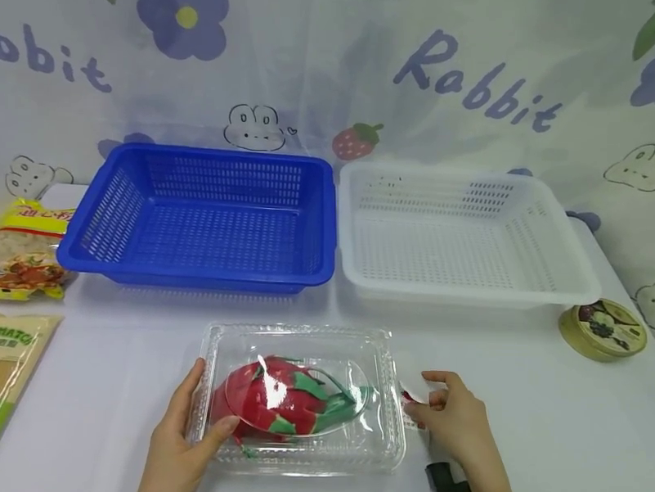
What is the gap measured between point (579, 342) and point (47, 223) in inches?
30.71

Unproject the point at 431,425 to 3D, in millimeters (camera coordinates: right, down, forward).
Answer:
(119, 229, 435)

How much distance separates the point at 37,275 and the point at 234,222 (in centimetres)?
29.4

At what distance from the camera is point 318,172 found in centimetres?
60.9

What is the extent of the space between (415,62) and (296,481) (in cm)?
57.6

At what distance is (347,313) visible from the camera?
0.561 m

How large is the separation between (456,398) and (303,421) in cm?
17.9

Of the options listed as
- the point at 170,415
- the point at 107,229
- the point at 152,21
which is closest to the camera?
the point at 170,415

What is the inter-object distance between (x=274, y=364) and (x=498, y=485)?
25.6cm

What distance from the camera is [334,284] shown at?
23.26 inches

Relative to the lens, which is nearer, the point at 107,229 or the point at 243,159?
the point at 107,229

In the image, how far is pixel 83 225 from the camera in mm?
478

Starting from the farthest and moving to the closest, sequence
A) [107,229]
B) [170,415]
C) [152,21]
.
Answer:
[107,229] → [152,21] → [170,415]

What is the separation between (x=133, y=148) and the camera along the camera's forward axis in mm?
580

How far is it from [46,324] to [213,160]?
1.166 feet

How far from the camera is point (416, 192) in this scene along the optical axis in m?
0.678

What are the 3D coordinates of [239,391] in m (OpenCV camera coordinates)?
(-0.095, 0.173, 0.394)

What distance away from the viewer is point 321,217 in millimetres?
552

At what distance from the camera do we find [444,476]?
0.422 meters

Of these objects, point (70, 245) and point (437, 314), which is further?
point (437, 314)

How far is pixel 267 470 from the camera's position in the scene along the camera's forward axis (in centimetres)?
40.6

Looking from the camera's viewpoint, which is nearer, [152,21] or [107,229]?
[152,21]

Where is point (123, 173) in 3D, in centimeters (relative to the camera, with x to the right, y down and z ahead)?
(-31.8, -12.5, 57.4)
